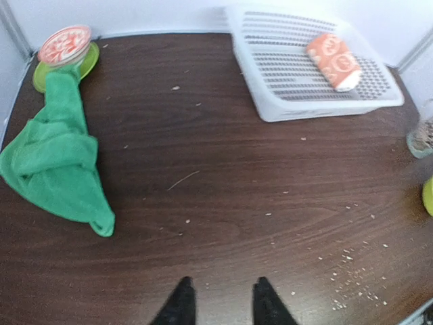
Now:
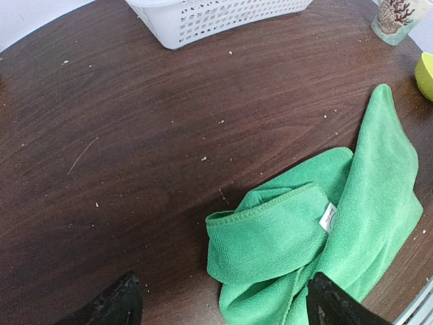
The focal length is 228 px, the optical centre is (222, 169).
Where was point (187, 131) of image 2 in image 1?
[262, 191]
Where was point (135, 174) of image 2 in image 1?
[221, 209]
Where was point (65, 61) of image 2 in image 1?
[176, 88]
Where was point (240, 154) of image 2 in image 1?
[290, 218]
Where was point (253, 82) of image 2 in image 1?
[311, 169]
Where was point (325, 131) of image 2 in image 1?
[344, 218]
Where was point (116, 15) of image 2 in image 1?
[224, 62]
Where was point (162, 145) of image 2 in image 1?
[244, 196]
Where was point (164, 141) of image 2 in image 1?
[245, 193]
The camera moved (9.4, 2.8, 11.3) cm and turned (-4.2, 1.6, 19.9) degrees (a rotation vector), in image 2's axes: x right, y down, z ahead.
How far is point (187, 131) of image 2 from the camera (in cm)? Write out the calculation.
Match in image 1: (262, 191)
Lens distortion: small
Without the rotation = (262, 191) rotated by (4.2, -1.6, -19.9) degrees = (258, 161)
Parallax in x = 258 − 187 = 71 px
Pixels from centre = 258 − 222 = 36 px
Depth = (focal length × move right − pixels from centre × move ahead) / parallax = (228 × 9.4 − 36 × 11.3) / 71 = (2143.2 − 406.8) / 71 = 1736.4 / 71 = 24.5 cm
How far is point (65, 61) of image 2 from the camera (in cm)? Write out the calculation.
Match in image 1: (176, 88)
Lens distortion: too large to triangulate
Depth by eye ≈ 26.7 cm
